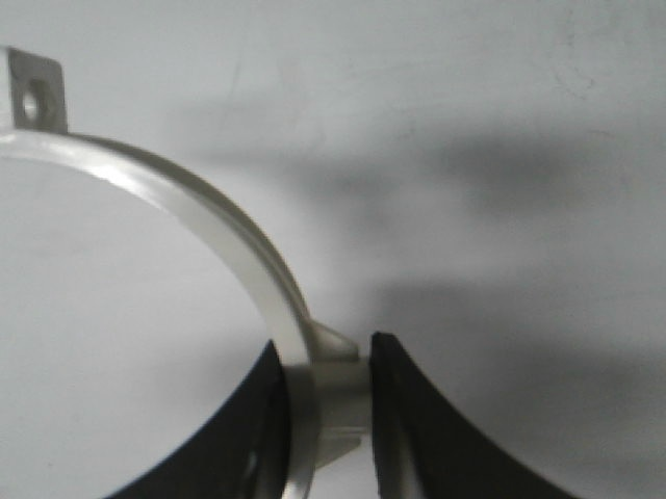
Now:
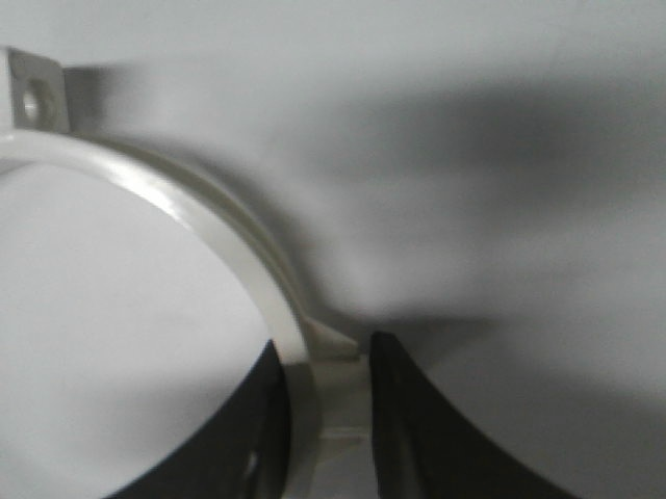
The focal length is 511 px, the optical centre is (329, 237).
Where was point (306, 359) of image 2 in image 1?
moved
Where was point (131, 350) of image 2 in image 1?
out of view
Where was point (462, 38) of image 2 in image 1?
[162, 122]
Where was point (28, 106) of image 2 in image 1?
moved
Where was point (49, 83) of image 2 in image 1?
moved
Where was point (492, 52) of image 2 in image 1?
[181, 130]
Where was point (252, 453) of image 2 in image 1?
on the gripper
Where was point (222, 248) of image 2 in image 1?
moved
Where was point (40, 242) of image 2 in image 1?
out of view
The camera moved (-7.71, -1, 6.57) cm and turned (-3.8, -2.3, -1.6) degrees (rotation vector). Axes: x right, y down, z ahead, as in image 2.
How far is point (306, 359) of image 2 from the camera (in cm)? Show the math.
In image 1: it moved, so can't triangulate
Depth: about 9.9 cm
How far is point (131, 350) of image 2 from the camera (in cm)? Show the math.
In image 1: out of view, so can't triangulate
Depth: about 12.5 cm
